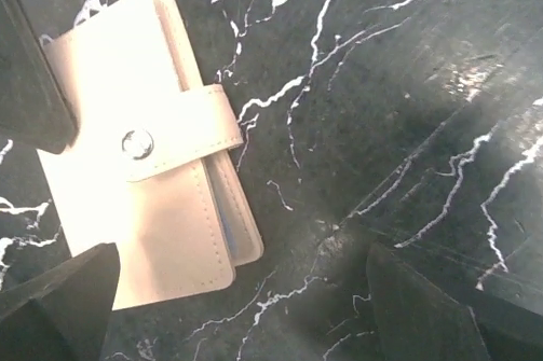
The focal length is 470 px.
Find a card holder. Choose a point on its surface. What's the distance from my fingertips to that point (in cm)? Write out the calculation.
Where the fingertips would meet: pixel (223, 247), depth ≈ 14.9 cm
Card holder: pixel (144, 182), depth ≈ 16.4 cm
Forward = object depth - fingertip depth = 16.4 - 14.9 = 1.5 cm
Right of the fingertips ≈ -2.9 cm
Down from the fingertips ≈ -2.1 cm
Total distance = √(forward² + right² + down²) = √(1.5² + (-2.9)² + (-2.1)²) = 3.9 cm
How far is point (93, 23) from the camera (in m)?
0.162
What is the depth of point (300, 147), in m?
0.160
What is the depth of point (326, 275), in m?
0.162
